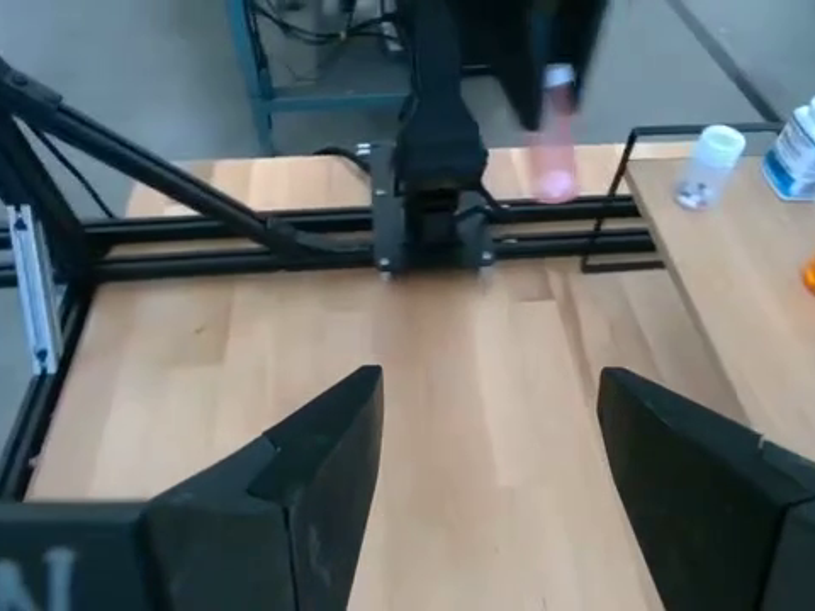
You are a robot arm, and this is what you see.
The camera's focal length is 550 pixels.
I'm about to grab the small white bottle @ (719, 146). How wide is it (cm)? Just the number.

3.2

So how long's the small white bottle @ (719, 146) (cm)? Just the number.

6.6

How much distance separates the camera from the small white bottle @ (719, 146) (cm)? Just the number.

41.5

